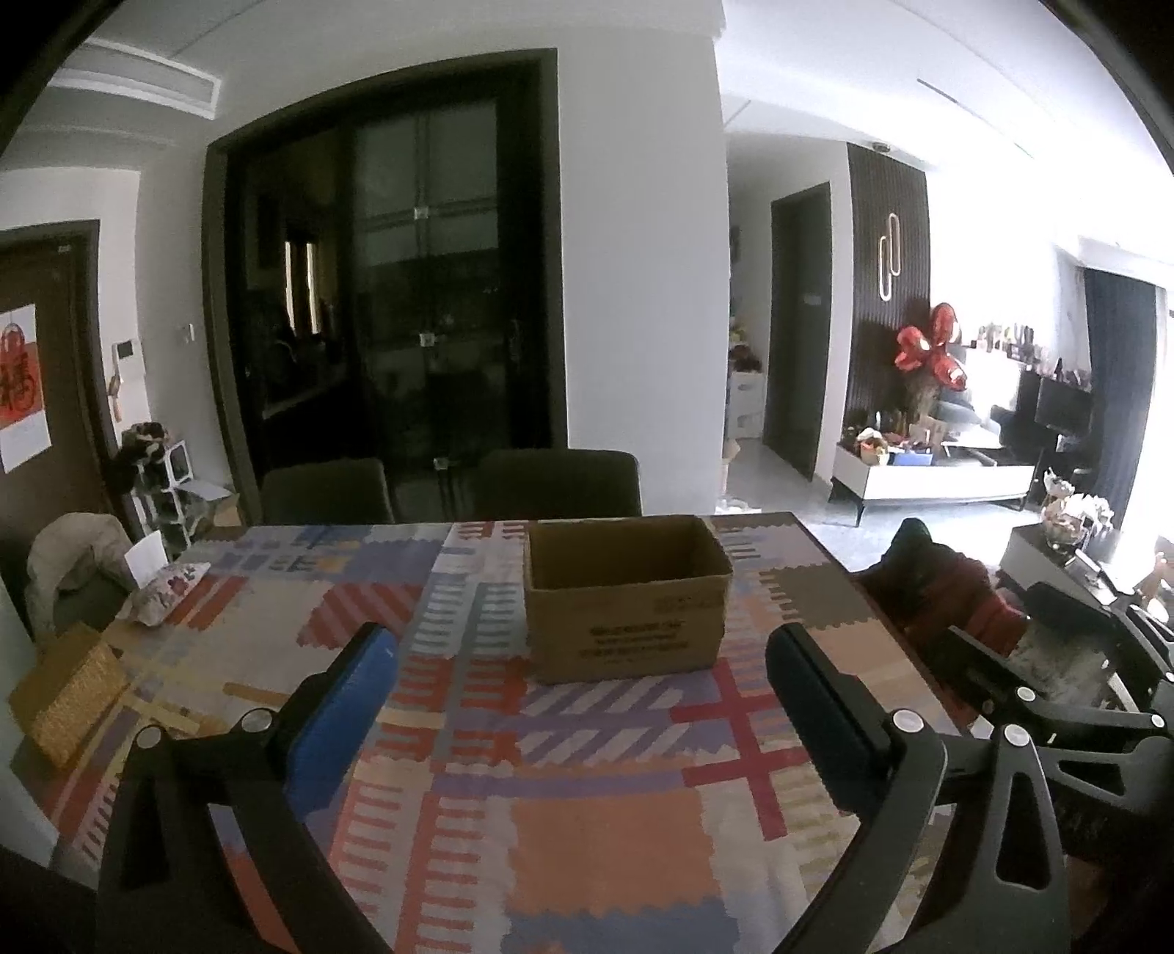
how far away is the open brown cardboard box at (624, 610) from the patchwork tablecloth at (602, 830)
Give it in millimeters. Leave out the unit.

236

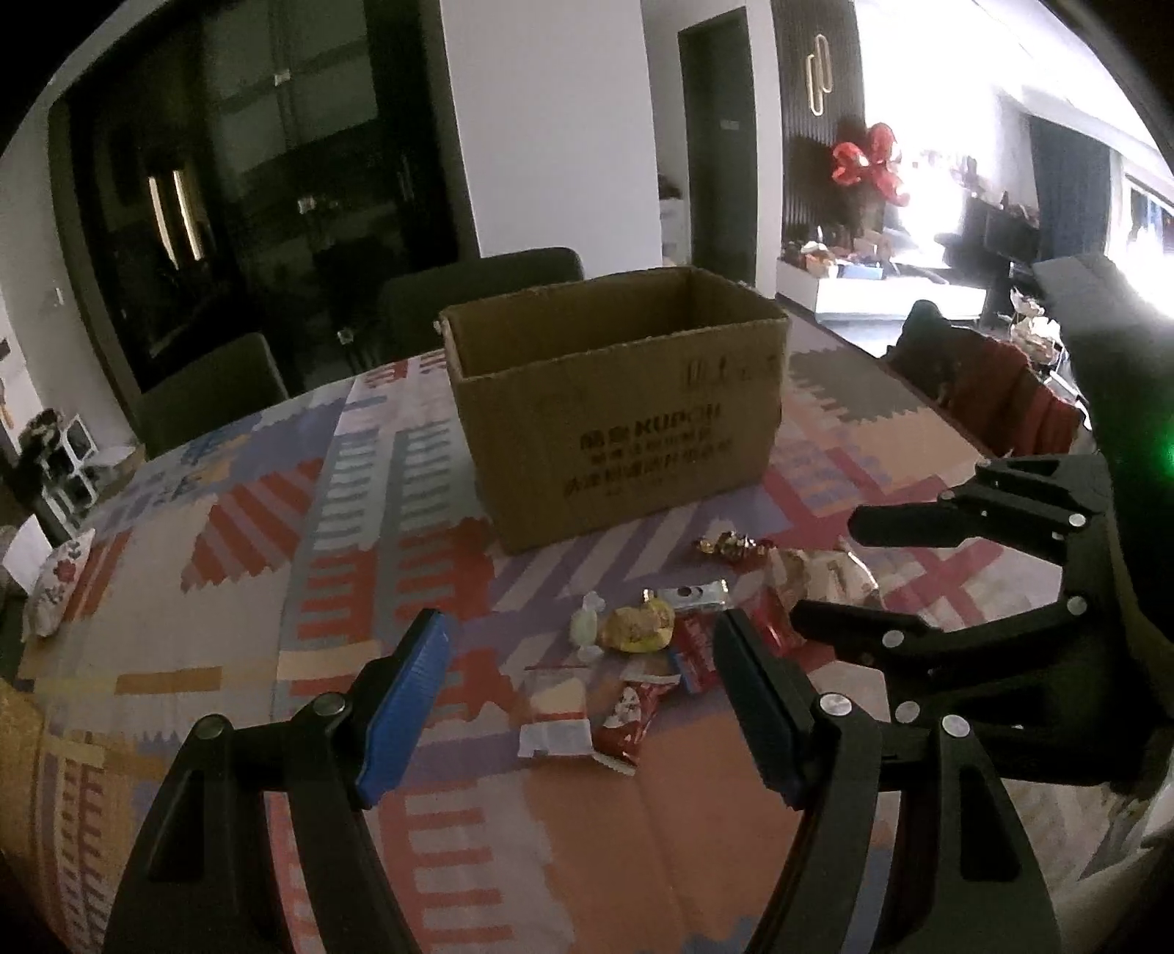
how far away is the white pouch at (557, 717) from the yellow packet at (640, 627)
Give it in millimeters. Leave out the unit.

75

